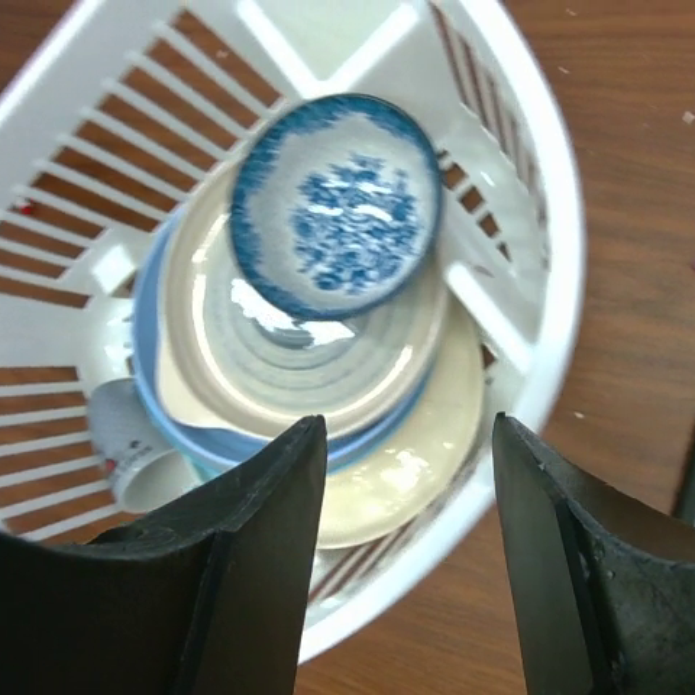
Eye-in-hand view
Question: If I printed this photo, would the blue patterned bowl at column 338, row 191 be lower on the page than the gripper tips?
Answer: no

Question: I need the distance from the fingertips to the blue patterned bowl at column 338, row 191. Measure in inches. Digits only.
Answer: 8.7

